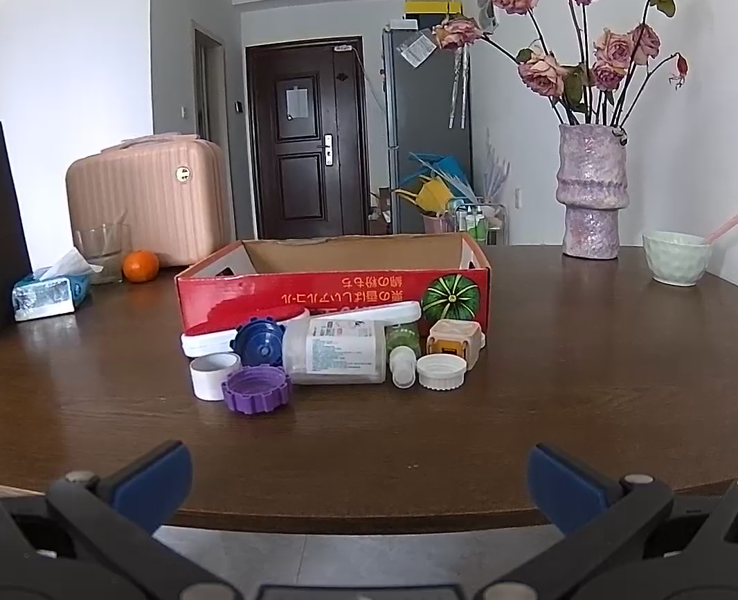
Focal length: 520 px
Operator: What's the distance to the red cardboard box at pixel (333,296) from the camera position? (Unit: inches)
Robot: Approximately 20.5in.
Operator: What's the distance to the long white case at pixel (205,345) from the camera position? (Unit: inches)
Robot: Approximately 18.9in.
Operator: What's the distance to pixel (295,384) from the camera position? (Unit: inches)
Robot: Approximately 16.8in.
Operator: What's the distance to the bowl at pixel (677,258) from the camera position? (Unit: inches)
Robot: Approximately 26.3in.
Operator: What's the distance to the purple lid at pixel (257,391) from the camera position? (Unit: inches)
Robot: Approximately 14.9in.
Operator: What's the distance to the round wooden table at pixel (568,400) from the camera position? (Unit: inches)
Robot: Approximately 14.9in.
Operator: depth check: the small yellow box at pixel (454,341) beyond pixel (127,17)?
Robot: No.
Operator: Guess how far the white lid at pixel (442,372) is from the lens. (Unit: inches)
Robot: Approximately 16.1in.
